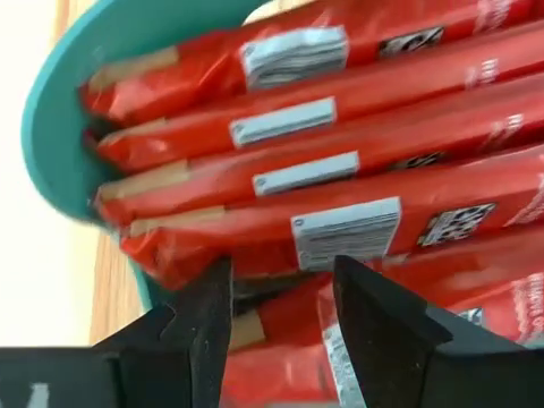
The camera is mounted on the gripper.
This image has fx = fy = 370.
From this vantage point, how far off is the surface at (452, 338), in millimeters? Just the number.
62
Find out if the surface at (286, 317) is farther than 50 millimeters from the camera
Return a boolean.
True
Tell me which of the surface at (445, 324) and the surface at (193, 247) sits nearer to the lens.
surface at (445, 324)
